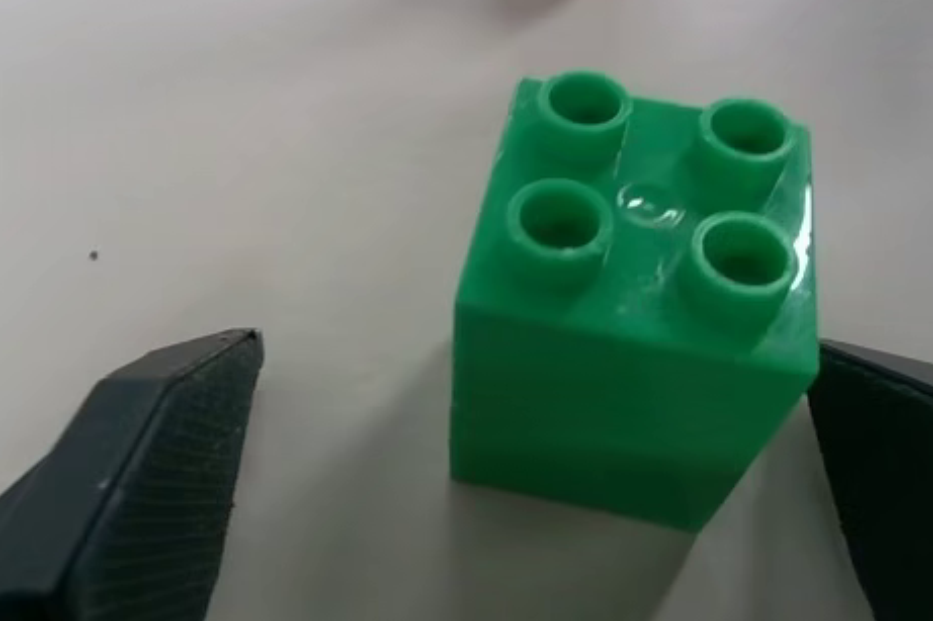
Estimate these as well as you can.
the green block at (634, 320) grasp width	3.2 cm
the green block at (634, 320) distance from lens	7.2 cm
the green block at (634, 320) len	4.7 cm
